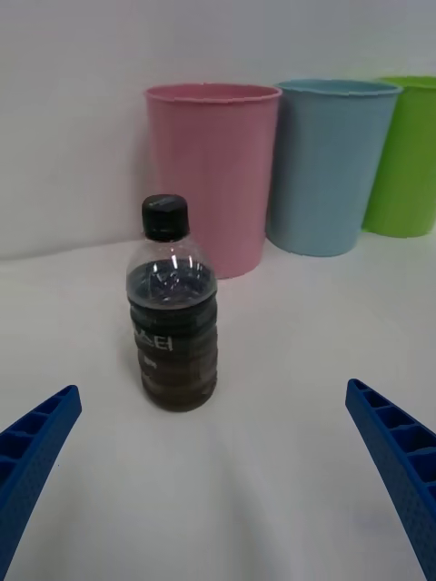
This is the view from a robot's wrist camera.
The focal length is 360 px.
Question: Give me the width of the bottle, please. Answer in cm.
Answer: Around 6.3 cm.

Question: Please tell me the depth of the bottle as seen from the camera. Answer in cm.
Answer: Around 24.6 cm.

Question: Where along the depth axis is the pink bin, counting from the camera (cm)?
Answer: Around 38.6 cm.

